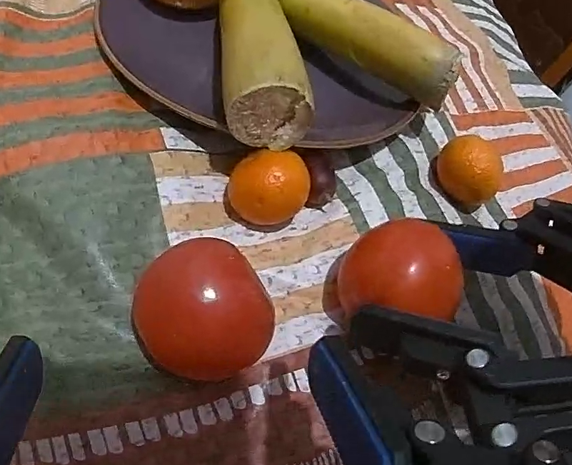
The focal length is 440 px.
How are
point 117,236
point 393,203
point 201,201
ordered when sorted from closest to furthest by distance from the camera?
point 117,236
point 201,201
point 393,203

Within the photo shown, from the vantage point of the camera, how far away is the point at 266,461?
0.138m

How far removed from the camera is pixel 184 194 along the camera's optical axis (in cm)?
17.6

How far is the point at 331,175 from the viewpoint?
197 millimetres

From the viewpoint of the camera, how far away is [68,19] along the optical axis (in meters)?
0.202

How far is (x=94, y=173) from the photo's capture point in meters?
0.162

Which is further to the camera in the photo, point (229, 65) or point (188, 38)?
point (188, 38)

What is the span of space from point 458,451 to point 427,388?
0.329 ft

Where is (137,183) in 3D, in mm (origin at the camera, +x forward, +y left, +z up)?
(168, 59, 20)

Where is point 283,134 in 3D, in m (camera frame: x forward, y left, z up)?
(0.167, 0.000, 0.038)

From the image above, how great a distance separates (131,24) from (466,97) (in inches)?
8.80

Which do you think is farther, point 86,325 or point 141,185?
point 141,185

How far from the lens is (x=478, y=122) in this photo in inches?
10.82

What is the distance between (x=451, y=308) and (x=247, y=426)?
86mm

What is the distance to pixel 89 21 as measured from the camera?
8.03 inches

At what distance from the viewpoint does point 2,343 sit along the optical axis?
128mm

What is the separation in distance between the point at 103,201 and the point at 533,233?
0.573ft

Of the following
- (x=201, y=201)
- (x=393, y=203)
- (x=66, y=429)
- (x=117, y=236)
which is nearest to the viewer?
(x=66, y=429)

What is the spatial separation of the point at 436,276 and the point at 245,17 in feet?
0.444

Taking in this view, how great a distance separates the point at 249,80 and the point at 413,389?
13.5cm

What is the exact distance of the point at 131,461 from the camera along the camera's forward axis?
0.407ft

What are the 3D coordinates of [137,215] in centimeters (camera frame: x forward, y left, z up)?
(16.3, 5.7, 0.7)

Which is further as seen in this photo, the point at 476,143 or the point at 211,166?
the point at 476,143
